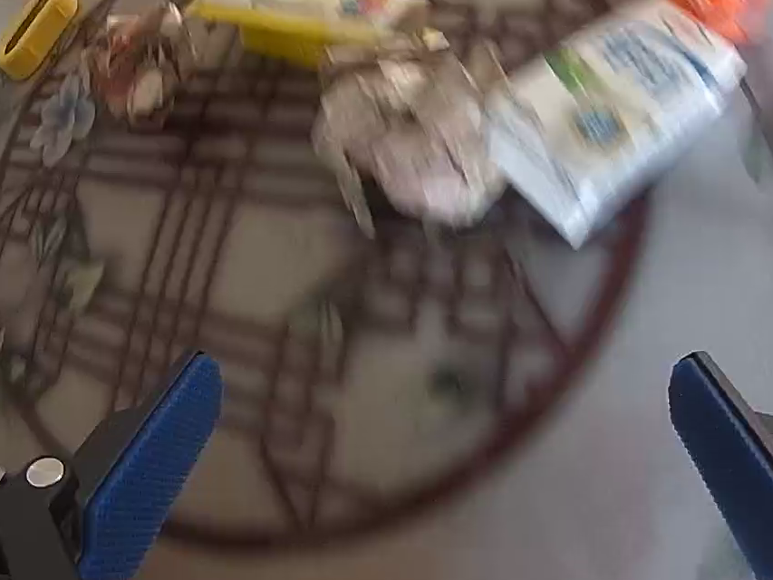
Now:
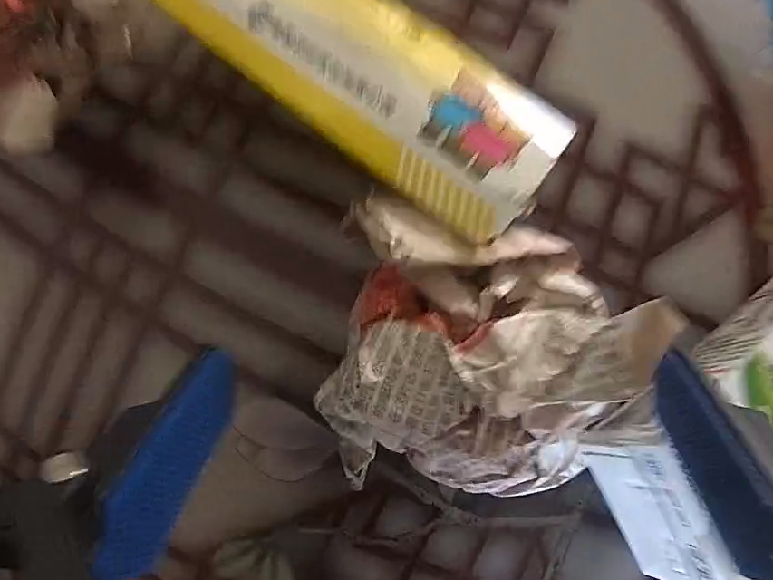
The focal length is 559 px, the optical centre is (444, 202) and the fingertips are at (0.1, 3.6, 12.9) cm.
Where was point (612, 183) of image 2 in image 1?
[496, 36]
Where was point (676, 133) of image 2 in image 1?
out of view
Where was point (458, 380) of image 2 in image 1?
[370, 97]
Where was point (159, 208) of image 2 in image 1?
[232, 135]
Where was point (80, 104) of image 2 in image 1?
[174, 101]
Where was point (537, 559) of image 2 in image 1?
[506, 265]
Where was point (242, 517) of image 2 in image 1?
[304, 287]
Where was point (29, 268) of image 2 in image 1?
[157, 199]
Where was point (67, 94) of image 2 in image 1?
[167, 84]
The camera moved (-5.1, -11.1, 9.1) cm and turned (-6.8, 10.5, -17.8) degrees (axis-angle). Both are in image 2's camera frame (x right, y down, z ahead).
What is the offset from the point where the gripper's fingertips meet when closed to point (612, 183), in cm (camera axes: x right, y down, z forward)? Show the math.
In image 1: (496, 36)
Lens distortion: small
Corrected for the turn = (496, 36) rotated by (6.8, -10.5, 17.8) degrees = (455, -27)
Disparity in y = -27 - 183 = -210 px
Pixels from centre = -27 - 202 = -229 px
Depth = (focal length * move down - pixels from centre * move ahead) / disparity = (559 * (-11.1) - (-229) * 9.1) / (-210) = (-6204.9 - (-2083.9)) / (-210) = -4121 / (-210) = 19.6 cm
Right of the camera: about 6.1 cm
Down from the camera: about -0.7 cm
From the fingertips = (right, down, depth) - fingertips = (6.1, -0.7, 19.6) - (0.1, 3.6, 12.9) = (6.0, -4.3, 6.7) cm
Would closing now pinch that exact spot? no
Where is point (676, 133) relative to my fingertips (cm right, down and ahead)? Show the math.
In image 1: out of view, so can't triangulate
Estimated depth: about 19.6 cm
Right of the camera: about 8.7 cm
Down from the camera: about -2.6 cm
From the fingertips = (right, down, depth) - fingertips = (8.7, -2.6, 19.6) - (0.1, 3.6, 12.9) = (8.6, -6.2, 6.7) cm
Would closing now pinch that exact spot? no
